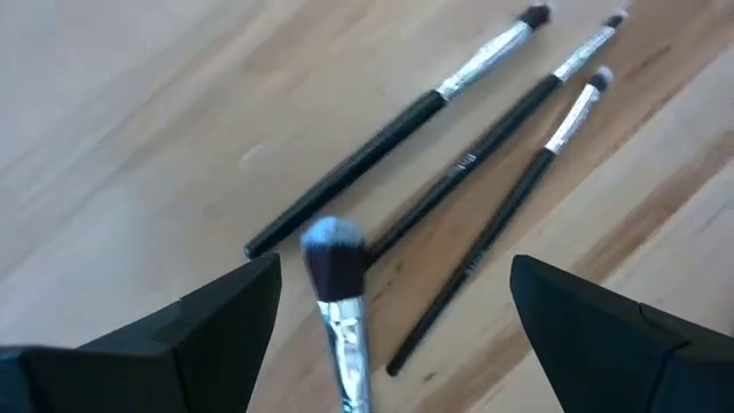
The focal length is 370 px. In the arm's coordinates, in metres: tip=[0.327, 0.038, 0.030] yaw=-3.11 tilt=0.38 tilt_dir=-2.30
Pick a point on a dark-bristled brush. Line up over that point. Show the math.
Dark-bristled brush: at (336, 264)
Spot straight below the gripper: (380, 259)
Gap right in the picture ~ -0.018 m
Gap up in the picture ~ 0.002 m
Picture right, in the arm's axes = (cos(yaw), sin(yaw)) = (cos(-3.11), sin(-3.11)) = (-1.000, -0.032)
Picture up, in the arm's axes = (-sin(yaw), cos(yaw)) = (0.032, -1.000)
Move = gap right * picture right + gap up * picture up = -0.018 * (-1.000, -0.032) + 0.002 * (0.032, -1.000) = (0.018, -0.001) m
Goal = tip + move = (0.327, 0.038) + (0.018, -0.001) = (0.345, 0.037) m
Length of the move = sqrt(0.018**2 + (-0.001)**2) = 0.018 m
Lined up before moving (within 0.02 m)? 0.018 < 0.02, so yes
